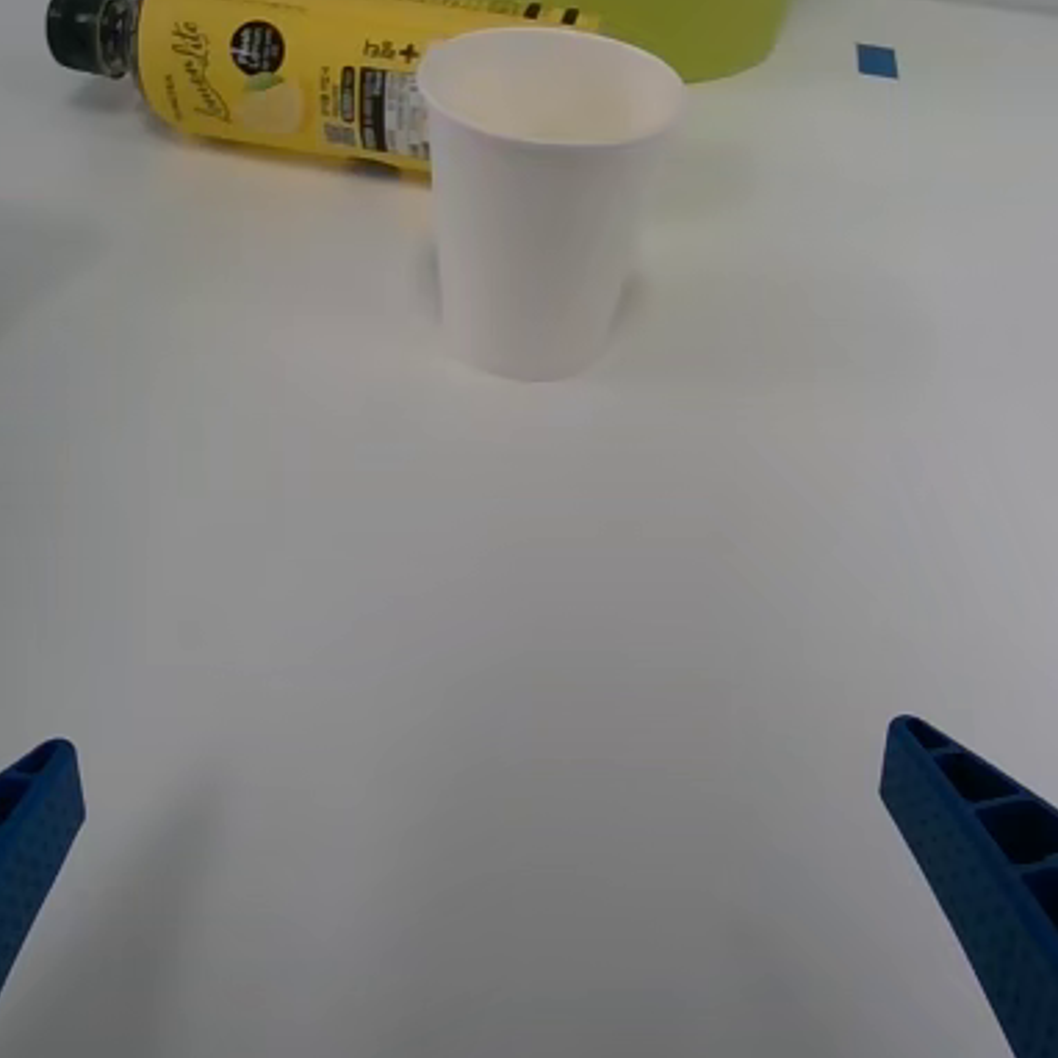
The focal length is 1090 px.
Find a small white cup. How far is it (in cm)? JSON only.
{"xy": [541, 170], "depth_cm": 26.8}
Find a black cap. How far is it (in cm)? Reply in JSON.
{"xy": [73, 29], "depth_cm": 40.2}
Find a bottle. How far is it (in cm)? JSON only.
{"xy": [198, 45], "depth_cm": 37.8}
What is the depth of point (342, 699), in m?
0.24
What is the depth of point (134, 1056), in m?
0.18
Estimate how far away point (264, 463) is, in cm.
29.2
